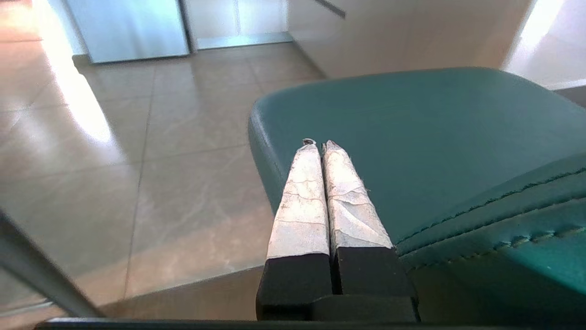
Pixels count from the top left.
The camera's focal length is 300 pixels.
[request] Camera distance of pixel (207, 270)?
[reply] 72.3 centimetres
[request] Along the viewing direction, how far away is pixel (204, 269)?
[reply] 72.2 centimetres
[request] I'd like the distance from the camera to pixel (216, 270).
[reply] 72.9 centimetres
